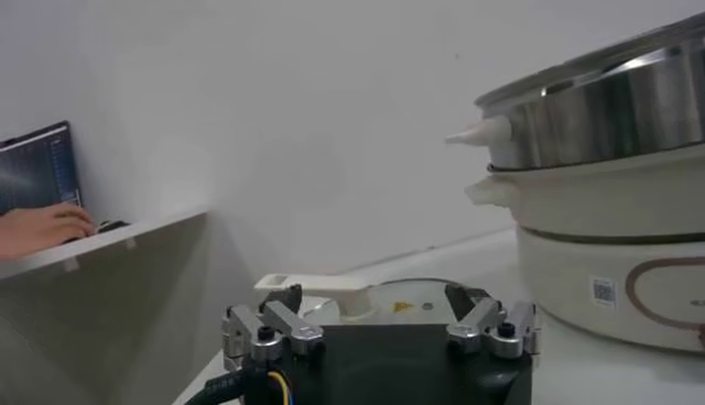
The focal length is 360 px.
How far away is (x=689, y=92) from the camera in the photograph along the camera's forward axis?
20.8 cm

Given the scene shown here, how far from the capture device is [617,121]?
230 millimetres

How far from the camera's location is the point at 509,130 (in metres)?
0.30

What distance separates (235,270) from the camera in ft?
2.45

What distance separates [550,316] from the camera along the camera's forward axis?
1.126 ft

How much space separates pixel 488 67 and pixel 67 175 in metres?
0.87

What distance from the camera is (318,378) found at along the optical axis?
13.2cm

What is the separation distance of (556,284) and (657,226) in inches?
3.60

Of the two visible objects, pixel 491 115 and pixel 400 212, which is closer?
pixel 491 115

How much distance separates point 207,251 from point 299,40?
455 mm

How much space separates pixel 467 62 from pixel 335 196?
337mm

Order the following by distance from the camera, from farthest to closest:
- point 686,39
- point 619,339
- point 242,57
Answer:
point 242,57 → point 619,339 → point 686,39

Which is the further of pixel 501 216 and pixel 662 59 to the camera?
pixel 501 216

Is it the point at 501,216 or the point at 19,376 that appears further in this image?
the point at 19,376

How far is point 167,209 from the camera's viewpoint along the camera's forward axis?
0.74 m

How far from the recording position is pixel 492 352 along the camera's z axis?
5.75 inches

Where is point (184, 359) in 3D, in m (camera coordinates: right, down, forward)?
(-0.381, 0.340, 0.796)

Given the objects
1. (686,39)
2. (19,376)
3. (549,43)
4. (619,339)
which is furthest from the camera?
(19,376)

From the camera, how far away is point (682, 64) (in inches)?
8.21

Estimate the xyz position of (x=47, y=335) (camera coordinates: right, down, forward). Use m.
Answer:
(-0.717, 0.300, 0.833)

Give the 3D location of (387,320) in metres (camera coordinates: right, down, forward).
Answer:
(0.035, 0.128, 0.405)

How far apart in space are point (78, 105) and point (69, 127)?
0.05 meters

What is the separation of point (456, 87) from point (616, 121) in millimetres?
436
